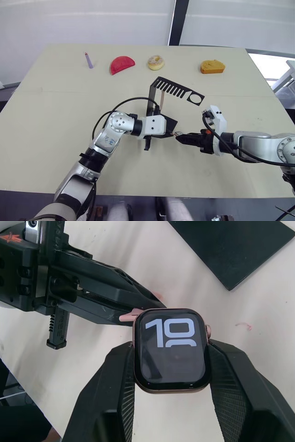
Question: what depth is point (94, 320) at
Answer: Maybe 12.8 centimeters.

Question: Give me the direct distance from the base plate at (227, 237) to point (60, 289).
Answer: About 13.6 centimeters apart.

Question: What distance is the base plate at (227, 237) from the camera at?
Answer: I'd say 16.5 centimeters.

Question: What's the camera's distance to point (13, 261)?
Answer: Depth: 11.1 centimeters.

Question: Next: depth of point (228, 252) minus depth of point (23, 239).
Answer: Point (228, 252) sits 4.5 centimeters further back.

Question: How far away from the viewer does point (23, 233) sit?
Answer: Somewhere near 12.3 centimeters.

